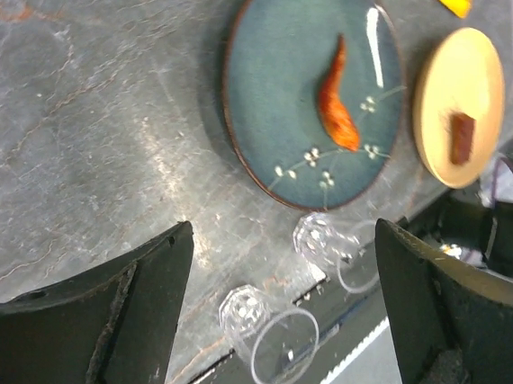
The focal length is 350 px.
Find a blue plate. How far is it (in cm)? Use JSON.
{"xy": [289, 25], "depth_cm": 30.3}
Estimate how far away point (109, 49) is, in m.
0.230
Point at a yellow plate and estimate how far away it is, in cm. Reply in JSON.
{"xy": [461, 79], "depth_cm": 47.3}
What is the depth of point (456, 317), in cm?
7.8
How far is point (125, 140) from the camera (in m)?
0.244
